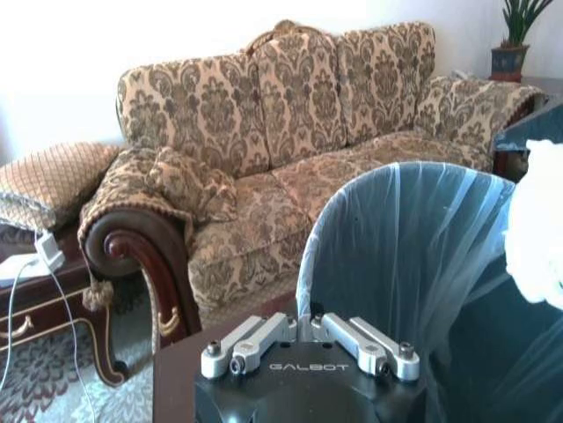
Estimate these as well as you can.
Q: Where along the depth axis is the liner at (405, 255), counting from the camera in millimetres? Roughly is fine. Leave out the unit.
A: 258
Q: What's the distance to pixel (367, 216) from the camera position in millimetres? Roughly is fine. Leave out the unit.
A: 244
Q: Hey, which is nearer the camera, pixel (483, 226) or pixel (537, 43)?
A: pixel (483, 226)
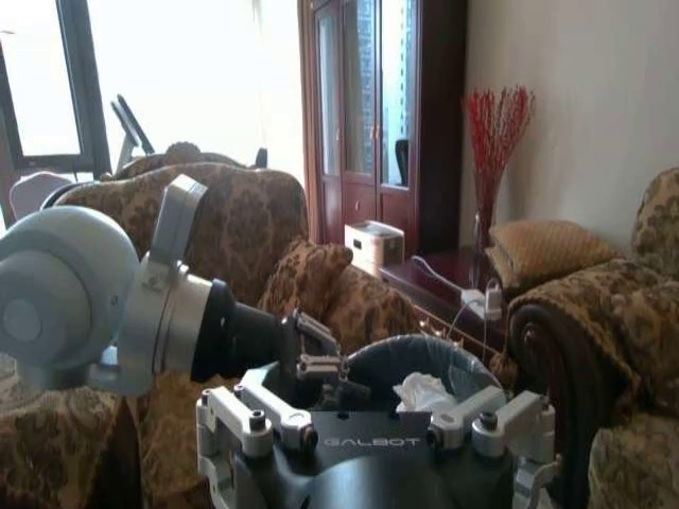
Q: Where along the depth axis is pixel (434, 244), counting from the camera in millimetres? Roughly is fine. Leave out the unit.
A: 2494
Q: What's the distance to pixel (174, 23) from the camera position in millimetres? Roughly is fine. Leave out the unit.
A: 2927
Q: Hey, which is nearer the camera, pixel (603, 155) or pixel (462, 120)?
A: pixel (603, 155)
